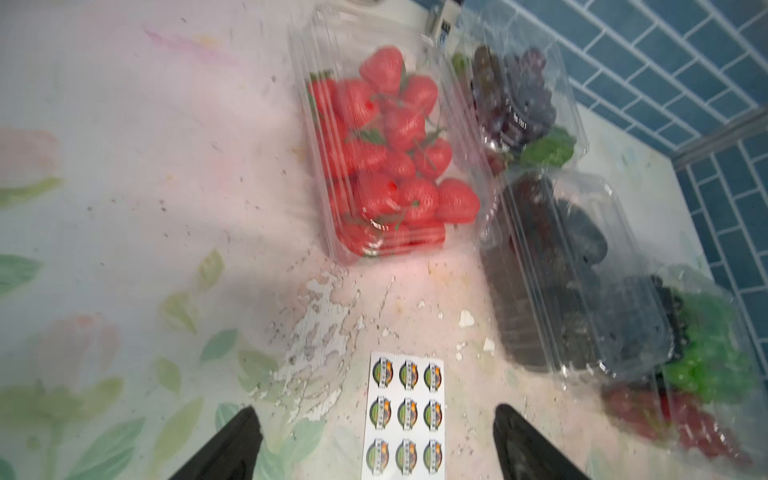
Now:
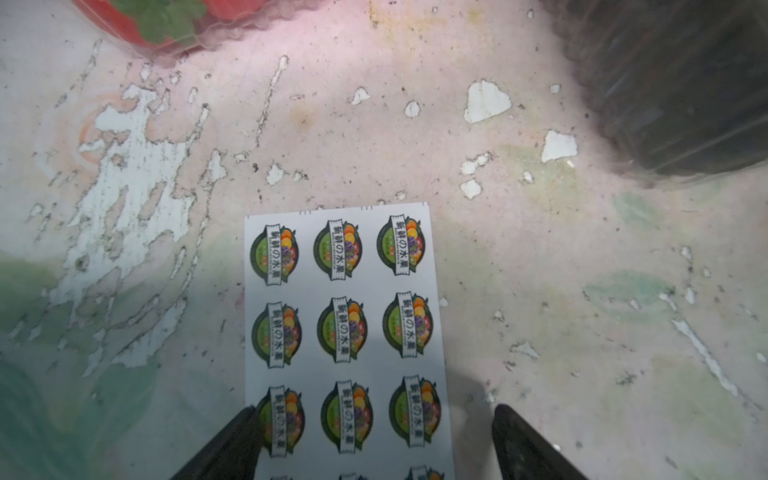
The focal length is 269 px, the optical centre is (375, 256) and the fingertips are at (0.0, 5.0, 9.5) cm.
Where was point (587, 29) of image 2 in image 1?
[500, 298]
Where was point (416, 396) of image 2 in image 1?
[433, 449]
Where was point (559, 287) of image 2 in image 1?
[486, 406]
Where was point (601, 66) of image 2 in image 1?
[504, 318]
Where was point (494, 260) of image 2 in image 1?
[465, 390]
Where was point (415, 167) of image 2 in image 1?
[440, 342]
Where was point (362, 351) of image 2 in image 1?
[414, 426]
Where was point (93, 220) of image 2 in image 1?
[300, 337]
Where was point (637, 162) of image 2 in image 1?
[513, 357]
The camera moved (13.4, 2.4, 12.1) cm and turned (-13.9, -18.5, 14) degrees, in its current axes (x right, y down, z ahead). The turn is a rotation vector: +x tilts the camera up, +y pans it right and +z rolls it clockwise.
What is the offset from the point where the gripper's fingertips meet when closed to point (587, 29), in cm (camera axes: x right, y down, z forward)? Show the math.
Same point in image 1: (500, 298)
Lens distortion: small, but non-square pixels can throw off triangulation
Depth ≈ 10.6 cm
Right of the camera ≈ 8.3 cm
Down from the camera ≈ -8.4 cm
Offset = (right, down, depth) − fingertips = (8.3, -8.4, 10.6) − (0.0, 5.0, 9.5) = (8.3, -13.4, 1.1) cm
Between the fingers? no
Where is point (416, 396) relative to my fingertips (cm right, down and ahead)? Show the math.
Same point in image 1: (433, 449)
Lens distortion: small
With the camera's turn undone = (433, 449) rotated by (13.9, 18.5, -14) degrees = (560, 354)
Shift in x = 560 − 416 = 144 px
Pixels from centre = 560 − 375 = 185 px
Depth = (focal length × move right − pixels from centre × move ahead) ÷ shift = (269 × 13.4 − 185 × 12.1) ÷ 144 = (3604.6 − 2238.5) ÷ 144 = 1366.1 ÷ 144 = 9.5 cm
Right of the camera ≈ 1.4 cm
Down from the camera ≈ 4.6 cm
Offset = (right, down, depth) − fingertips = (1.4, 4.6, 9.5) − (0.0, 5.0, 9.5) = (1.4, -0.4, 0.0) cm
Between the fingers? yes
